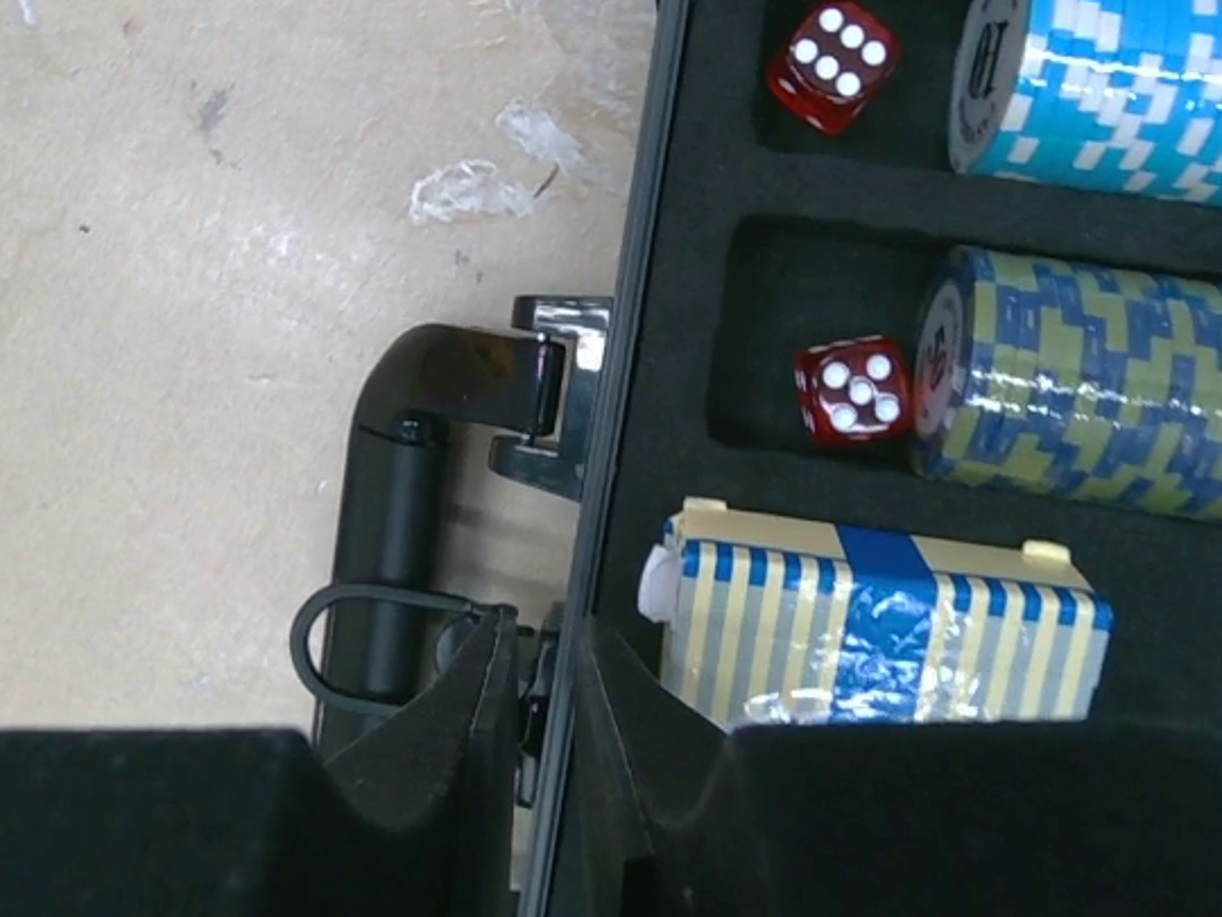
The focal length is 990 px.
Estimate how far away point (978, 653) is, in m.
0.154
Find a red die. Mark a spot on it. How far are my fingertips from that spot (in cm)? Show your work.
Where the fingertips would meet: at (545, 628), depth ~ 14.6 cm
Red die: at (833, 62), depth ~ 17.1 cm
Forward = object depth - fingertip depth = 17.1 - 14.6 = 2.5 cm
Right of the fingertips ~ 5.0 cm
Down from the fingertips ~ -9.2 cm
Total distance = sqrt(forward**2 + right**2 + down**2) = sqrt(2.5**2 + 5.0**2 + (-9.2)**2) = 10.8 cm
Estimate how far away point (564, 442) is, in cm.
17.7
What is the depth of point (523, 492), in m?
0.228
